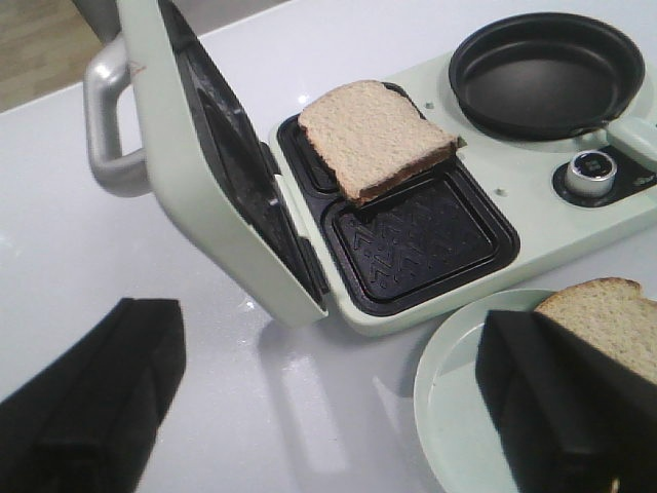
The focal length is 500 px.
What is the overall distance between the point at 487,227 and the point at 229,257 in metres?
0.22

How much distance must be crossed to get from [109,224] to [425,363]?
37.8cm

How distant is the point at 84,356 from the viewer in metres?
0.09

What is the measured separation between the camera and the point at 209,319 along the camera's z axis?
0.46 metres

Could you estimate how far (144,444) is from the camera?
3.41 inches

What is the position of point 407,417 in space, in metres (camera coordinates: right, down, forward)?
(0.057, 0.143, 0.375)

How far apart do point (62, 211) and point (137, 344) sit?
0.57m

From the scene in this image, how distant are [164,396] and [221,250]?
0.15 meters

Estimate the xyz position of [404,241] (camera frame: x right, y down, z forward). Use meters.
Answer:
(0.061, 0.015, 0.405)

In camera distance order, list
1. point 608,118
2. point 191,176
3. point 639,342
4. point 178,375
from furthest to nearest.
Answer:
1. point 608,118
2. point 639,342
3. point 191,176
4. point 178,375

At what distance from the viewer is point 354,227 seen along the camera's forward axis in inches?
16.67

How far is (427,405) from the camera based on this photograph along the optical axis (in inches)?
14.55

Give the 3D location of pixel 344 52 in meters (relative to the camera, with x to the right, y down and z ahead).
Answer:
(0.020, -0.226, 0.669)

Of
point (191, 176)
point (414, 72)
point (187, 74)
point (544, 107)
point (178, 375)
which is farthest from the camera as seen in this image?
point (414, 72)

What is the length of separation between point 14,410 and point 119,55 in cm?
29.8

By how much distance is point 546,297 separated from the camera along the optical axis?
0.39 metres

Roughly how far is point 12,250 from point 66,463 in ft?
1.93

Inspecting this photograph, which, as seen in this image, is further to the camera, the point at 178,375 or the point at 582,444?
the point at 178,375

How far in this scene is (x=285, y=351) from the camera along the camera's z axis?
42.5 centimetres

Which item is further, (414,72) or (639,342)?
(414,72)

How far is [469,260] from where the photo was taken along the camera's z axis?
0.38 m

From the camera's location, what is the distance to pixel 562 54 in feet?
1.64
